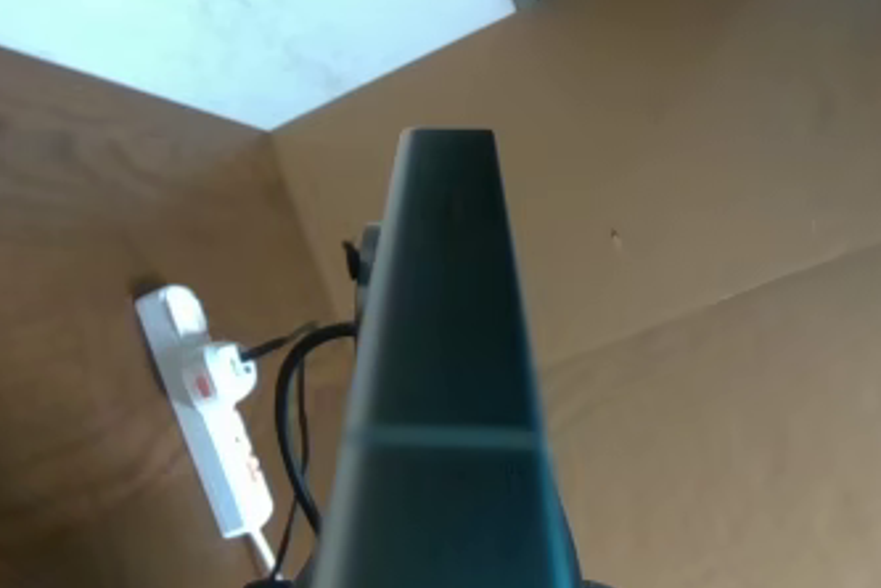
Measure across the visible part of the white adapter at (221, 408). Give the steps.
Physical span ≈ 20.7 cm
Edges: (175, 286), (265, 523)
Span in the image = √((265 − 175)² + (523 − 286)²) = 254 px
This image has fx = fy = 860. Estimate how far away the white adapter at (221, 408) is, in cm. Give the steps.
Depth = focal length × physical span ÷ span in the image = 860 × 20.7 ÷ 254 = 70.1 cm
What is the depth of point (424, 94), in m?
1.071
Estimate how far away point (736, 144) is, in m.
0.972
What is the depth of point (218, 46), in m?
0.802
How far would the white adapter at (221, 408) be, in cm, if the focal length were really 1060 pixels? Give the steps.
Depth = focal length × physical span ÷ span in the image = 1060 × 20.7 ÷ 254 = 86.4 cm
